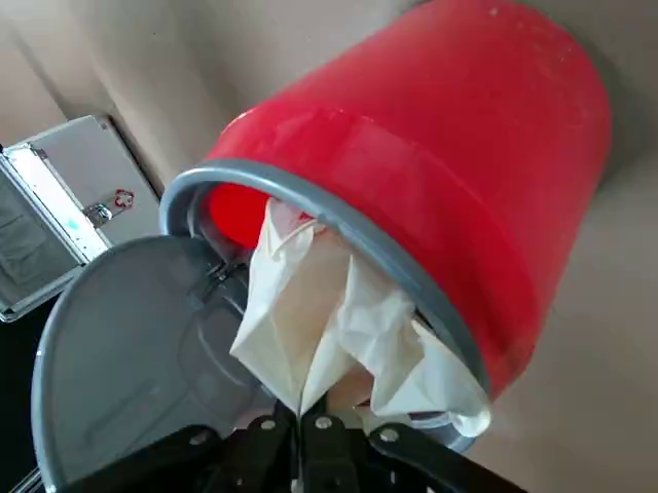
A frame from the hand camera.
range to point (394, 330): 121 millimeters
point (151, 278) z-depth: 167 millimeters
distant one of point (631, 442), point (446, 368): point (631, 442)
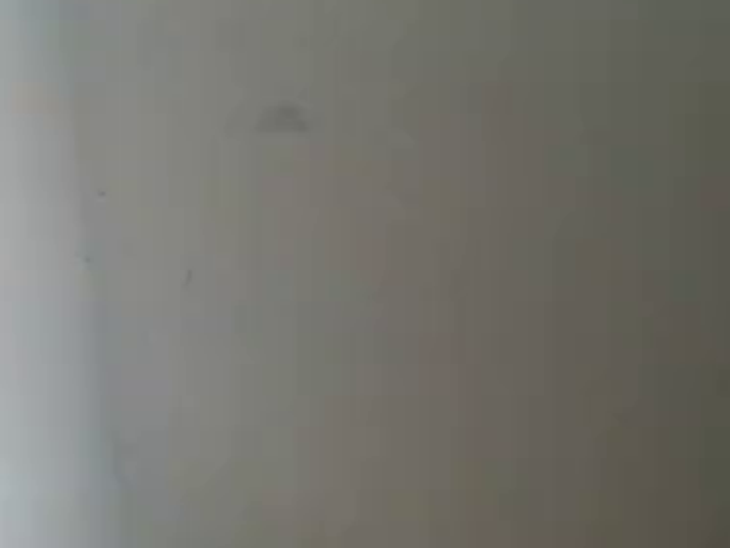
range to point (83, 366): 606 millimeters
point (274, 167) z-depth: 620 millimeters
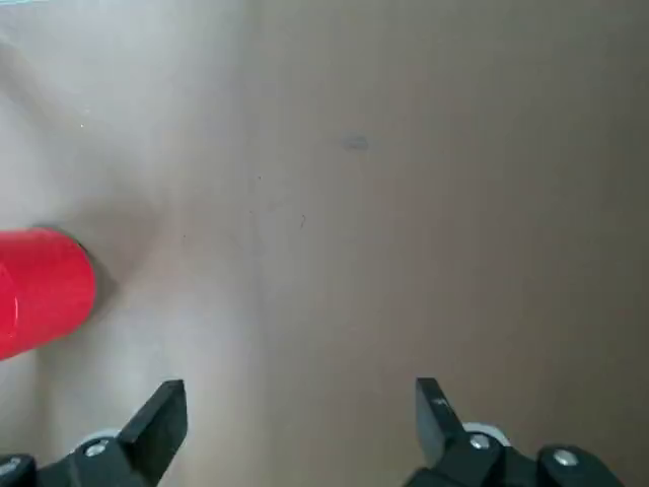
range to point (374, 455): 650 millimeters
point (41, 399) z-depth: 665 millimeters
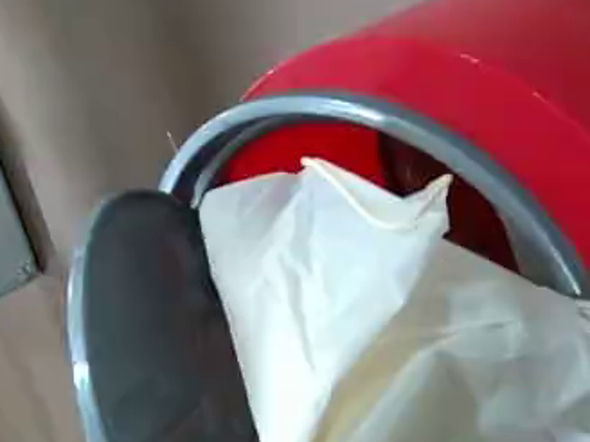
range to point (518, 432): 145 millimeters
point (461, 92) z-depth: 183 millimeters
